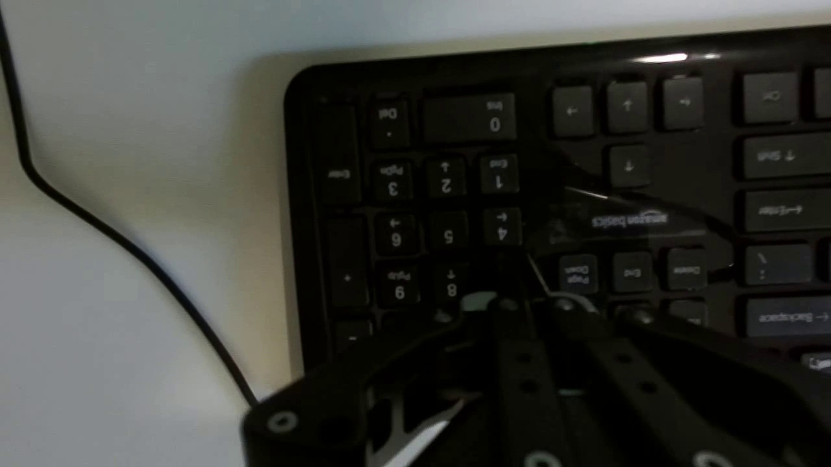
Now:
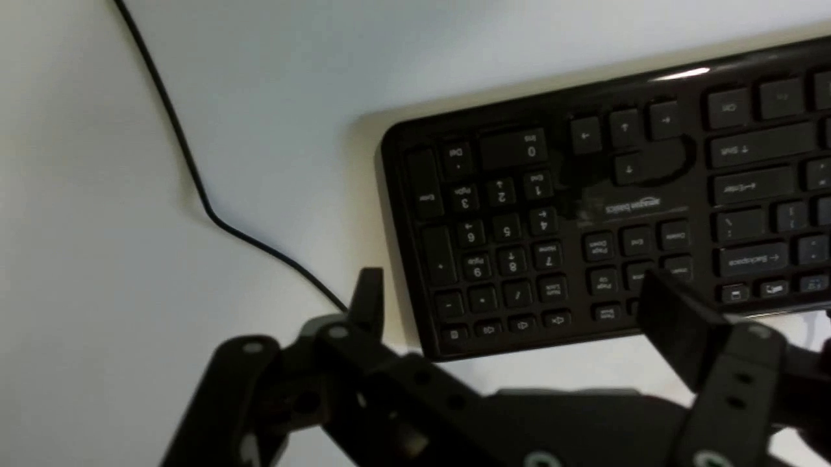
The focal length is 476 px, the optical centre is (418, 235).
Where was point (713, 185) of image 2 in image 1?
[743, 204]
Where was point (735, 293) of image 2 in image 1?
hidden
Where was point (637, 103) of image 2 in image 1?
[646, 76]
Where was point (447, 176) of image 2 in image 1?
[372, 146]
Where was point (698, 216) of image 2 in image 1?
[719, 245]
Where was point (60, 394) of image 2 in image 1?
out of view
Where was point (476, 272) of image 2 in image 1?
[398, 293]
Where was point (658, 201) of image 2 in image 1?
[665, 217]
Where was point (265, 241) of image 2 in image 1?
[107, 219]
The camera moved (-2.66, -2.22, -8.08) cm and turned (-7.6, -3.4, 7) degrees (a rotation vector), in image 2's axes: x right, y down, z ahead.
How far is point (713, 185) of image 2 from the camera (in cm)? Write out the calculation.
Same point in image 1: (743, 204)
Lens distortion: small
With the camera's turn undone = (743, 204) rotated by (7.6, 3.4, -7) degrees = (784, 93)
Disparity in y = 93 - 185 = -92 px
Pixels from centre = 93 - 235 = -142 px
Depth = (focal length · move down - pixels from centre · move ahead) / disparity = (476 · (-2.22) - (-142) · (-8.08)) / (-92) = (-1056.72 - 1147.36) / (-92) = -2204.08 / (-92) = 24.0 cm
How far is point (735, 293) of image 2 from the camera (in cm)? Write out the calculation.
Same point in image 1: hidden, so can't triangulate
Depth by eye ≈ 24.8 cm
